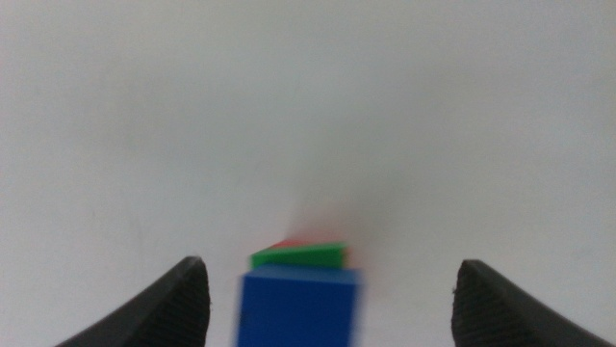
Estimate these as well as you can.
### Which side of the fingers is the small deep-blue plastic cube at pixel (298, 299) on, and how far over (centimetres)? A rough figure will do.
Left by 1 centimetre.

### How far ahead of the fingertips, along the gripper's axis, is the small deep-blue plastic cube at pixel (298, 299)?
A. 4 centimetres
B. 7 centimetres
B

